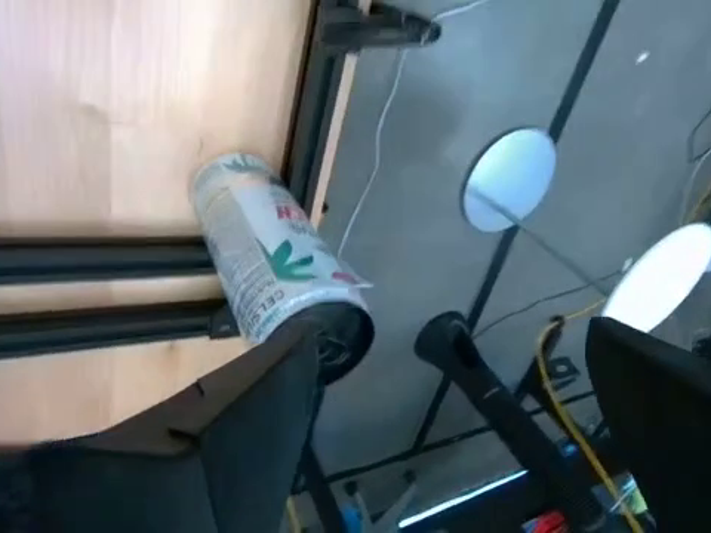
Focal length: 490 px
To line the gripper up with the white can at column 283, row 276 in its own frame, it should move 6 centimetres to the left and 2 centimetres down.
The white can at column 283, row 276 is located 12 centimetres from the end effector's fingertips.
